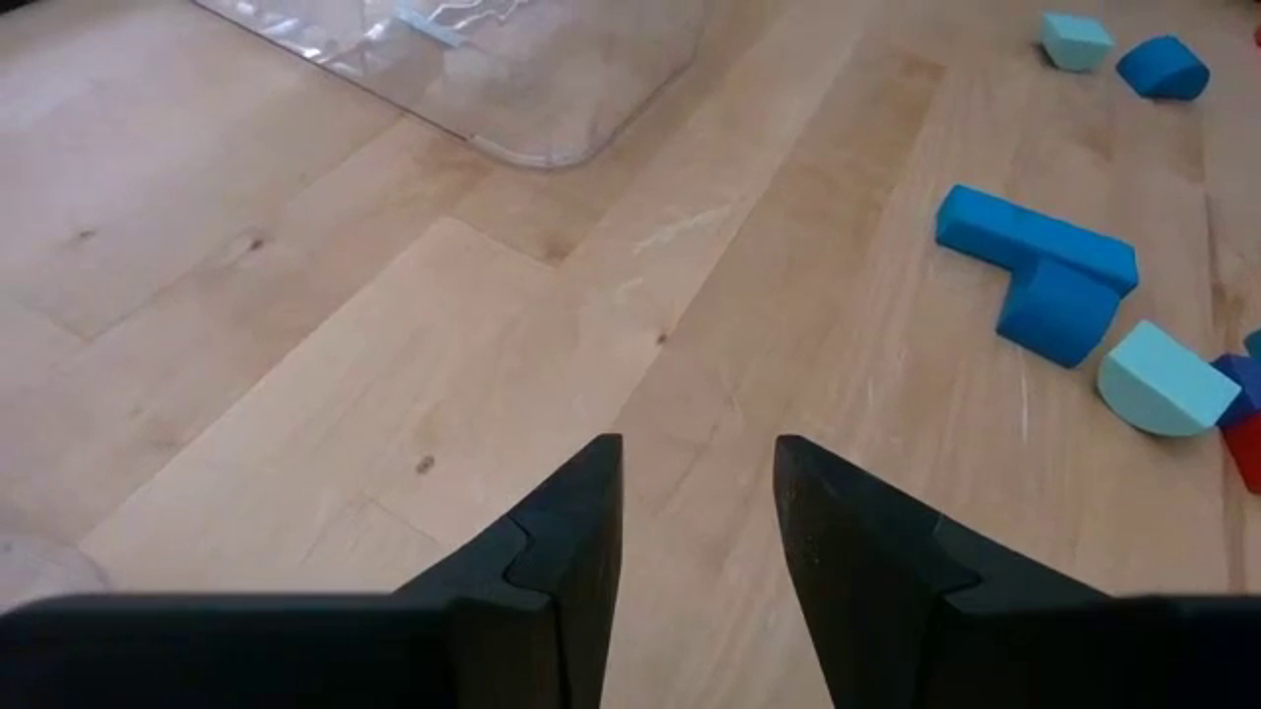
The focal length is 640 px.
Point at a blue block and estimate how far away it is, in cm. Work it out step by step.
Position in the image: (1163, 69)
Edge pixels: (1137, 45), (1191, 100)
Size in the image = √((1191 - 1137)² + (100 - 45)²) = 77 px
True size ≈ 4.3 cm
Depth = focal length · true size / size in the image = 640 · 4.3 / 77 = 35.7 cm
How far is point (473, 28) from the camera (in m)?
0.298
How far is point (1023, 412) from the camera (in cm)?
21.8
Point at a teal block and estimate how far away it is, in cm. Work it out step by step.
Position in the image: (1167, 392)
Edge pixels: (1135, 425), (1190, 350)
Size in the image = √((1190 - 1135)² + (425 - 350)²) = 93 px
True size ≈ 3.3 cm
Depth = focal length · true size / size in the image = 640 · 3.3 / 93 = 22.7 cm
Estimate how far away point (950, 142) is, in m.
0.305
